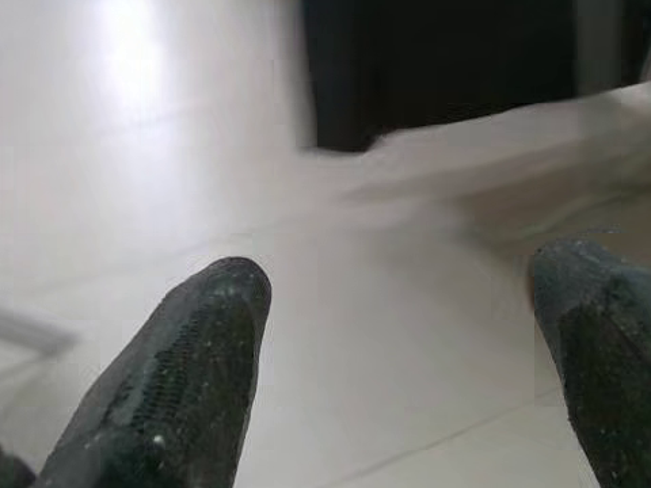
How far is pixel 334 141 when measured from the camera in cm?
99.9

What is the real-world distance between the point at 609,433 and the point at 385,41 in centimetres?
88.3

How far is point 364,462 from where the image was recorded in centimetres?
83.1

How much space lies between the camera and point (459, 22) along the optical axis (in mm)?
885

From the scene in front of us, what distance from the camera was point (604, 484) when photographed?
75mm

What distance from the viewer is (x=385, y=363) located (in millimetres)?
897

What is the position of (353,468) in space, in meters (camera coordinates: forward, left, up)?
(0.828, -0.042, -0.328)

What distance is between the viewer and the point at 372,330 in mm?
934

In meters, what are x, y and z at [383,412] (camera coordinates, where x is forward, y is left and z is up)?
(0.859, -0.090, -0.257)

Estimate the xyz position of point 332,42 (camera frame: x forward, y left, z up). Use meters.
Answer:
(0.876, -0.012, 0.326)

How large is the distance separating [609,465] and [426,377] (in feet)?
2.758

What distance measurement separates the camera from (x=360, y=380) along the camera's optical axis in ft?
2.902

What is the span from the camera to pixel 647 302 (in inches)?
2.79

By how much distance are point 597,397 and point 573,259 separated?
24 millimetres

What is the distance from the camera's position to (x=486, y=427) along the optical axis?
83.9 centimetres

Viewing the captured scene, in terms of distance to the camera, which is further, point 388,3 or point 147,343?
point 388,3

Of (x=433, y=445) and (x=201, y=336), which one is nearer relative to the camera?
(x=201, y=336)

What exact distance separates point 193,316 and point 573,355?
2.16 inches

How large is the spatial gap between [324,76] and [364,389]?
0.514 meters

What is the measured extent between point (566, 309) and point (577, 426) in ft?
0.056
